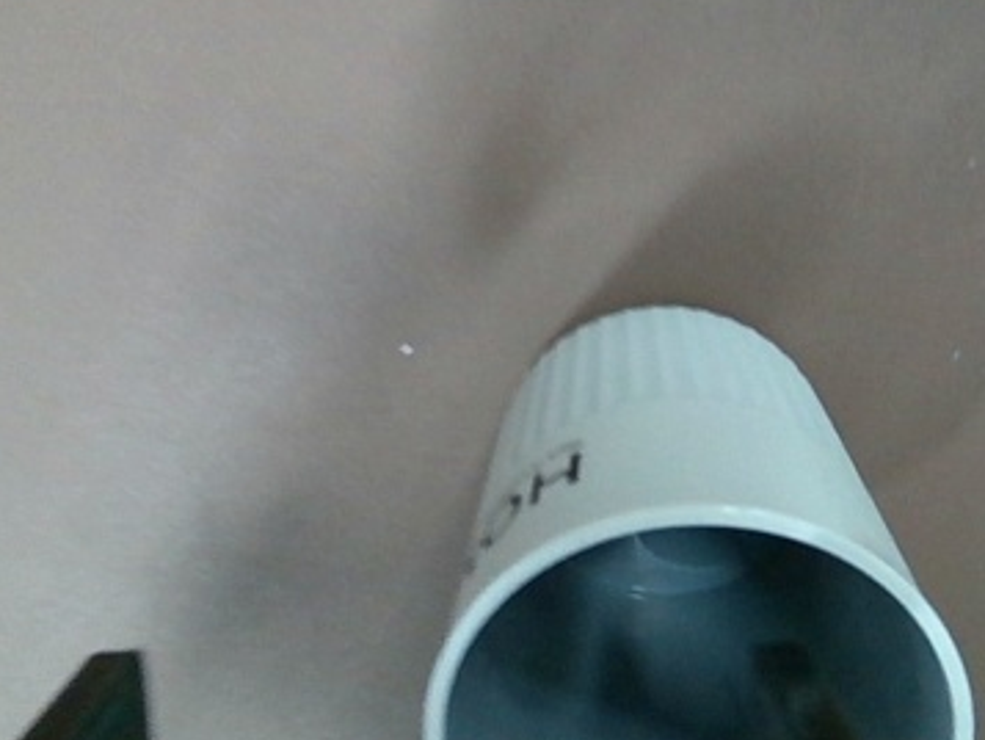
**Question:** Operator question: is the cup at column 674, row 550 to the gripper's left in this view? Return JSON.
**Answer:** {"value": false}

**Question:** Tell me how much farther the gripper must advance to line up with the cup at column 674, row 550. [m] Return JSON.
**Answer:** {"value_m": 0.068}

